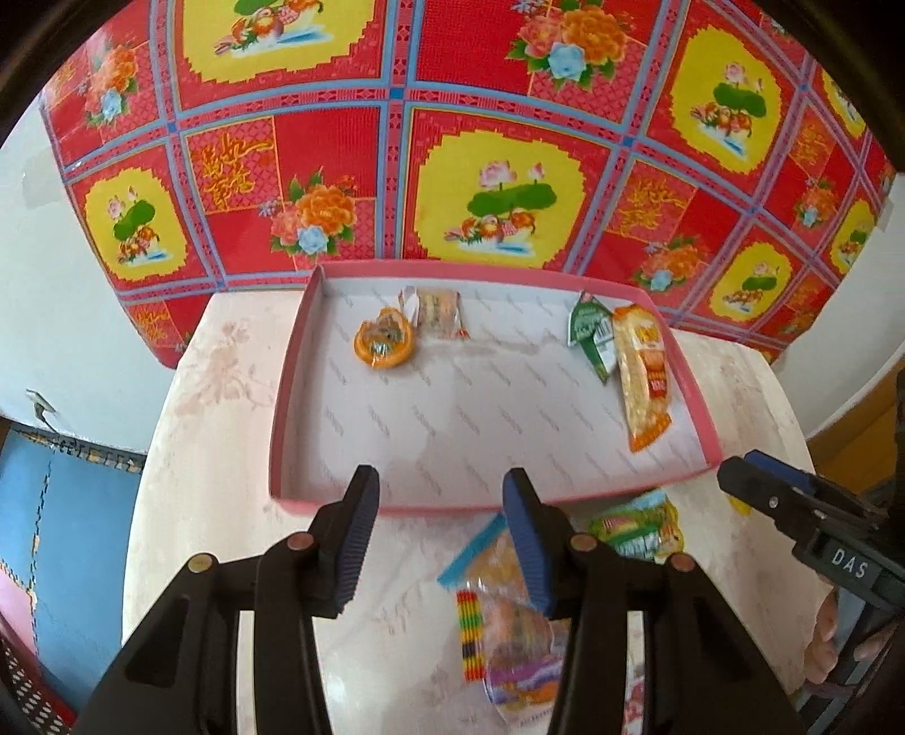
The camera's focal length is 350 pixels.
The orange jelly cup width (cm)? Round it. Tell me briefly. The orange jelly cup: about 4 cm.
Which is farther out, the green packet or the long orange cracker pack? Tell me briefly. The green packet is deeper.
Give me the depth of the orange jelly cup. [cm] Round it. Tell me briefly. 21 cm.
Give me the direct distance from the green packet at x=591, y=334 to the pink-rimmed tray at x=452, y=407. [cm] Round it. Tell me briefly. About 12 cm, straight-line.
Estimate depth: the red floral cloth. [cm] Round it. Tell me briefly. It's about 15 cm away.
